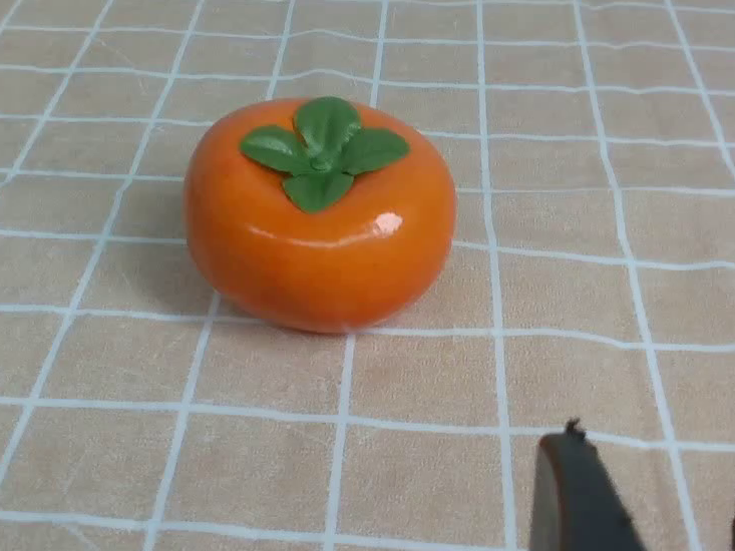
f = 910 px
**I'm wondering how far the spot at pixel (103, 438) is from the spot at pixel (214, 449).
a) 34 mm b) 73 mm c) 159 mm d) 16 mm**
a

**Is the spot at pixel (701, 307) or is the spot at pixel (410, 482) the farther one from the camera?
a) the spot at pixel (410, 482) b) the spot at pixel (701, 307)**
b

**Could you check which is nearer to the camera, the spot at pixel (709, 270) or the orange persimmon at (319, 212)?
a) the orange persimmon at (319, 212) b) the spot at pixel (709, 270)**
a

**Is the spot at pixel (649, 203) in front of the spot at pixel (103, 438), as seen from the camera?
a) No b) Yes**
a

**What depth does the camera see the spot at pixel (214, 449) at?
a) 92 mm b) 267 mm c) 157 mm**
b

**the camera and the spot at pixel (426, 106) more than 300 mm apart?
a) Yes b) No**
a

